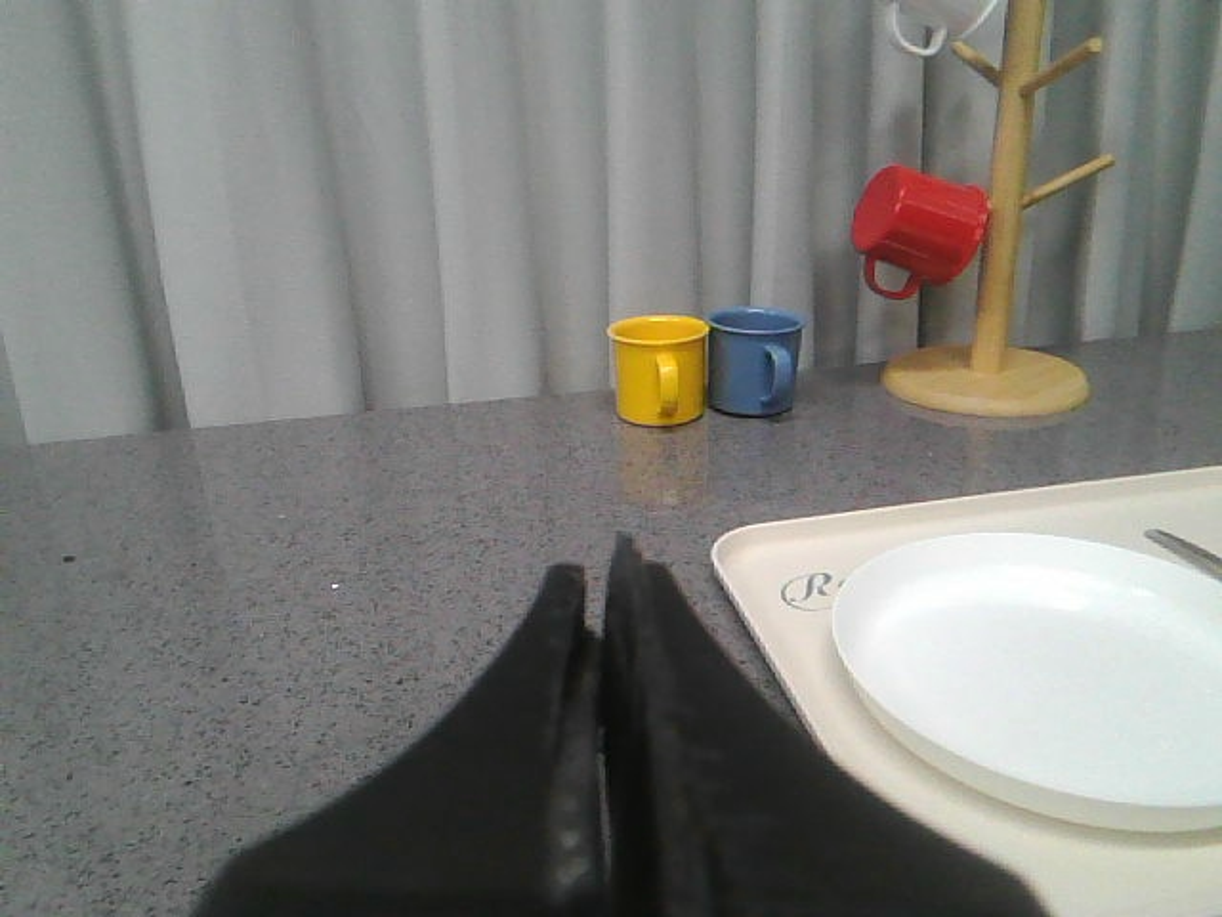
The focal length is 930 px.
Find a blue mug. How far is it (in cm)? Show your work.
Location: (753, 342)
Edges: (709, 362), (797, 362)
Apparent span = 797 − 709 = 88 px
Actual span ≈ 6.7 cm
Depth = focal length × actual span ÷ apparent span = 930 × 6.7 ÷ 88 = 70.8 cm
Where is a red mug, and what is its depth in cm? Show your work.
Location: (919, 220)
Edges: (854, 220), (974, 253)
Apparent span = √((974 − 854)² + (253 − 220)²) = 124 px
Actual span ≈ 9.0 cm
Depth = focal length × actual span ÷ apparent span = 930 × 9.0 ÷ 124 = 67.5 cm
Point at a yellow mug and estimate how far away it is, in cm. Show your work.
Location: (659, 348)
Edges: (617, 370), (705, 370)
Apparent span = 705 − 617 = 88 px
Actual span ≈ 6.5 cm
Depth = focal length × actual span ÷ apparent span = 930 × 6.5 ÷ 88 = 68.7 cm
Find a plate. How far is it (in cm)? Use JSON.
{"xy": [1045, 667], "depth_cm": 39.3}
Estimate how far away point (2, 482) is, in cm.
64.4
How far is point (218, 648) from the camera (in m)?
0.441
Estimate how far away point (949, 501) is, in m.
0.527
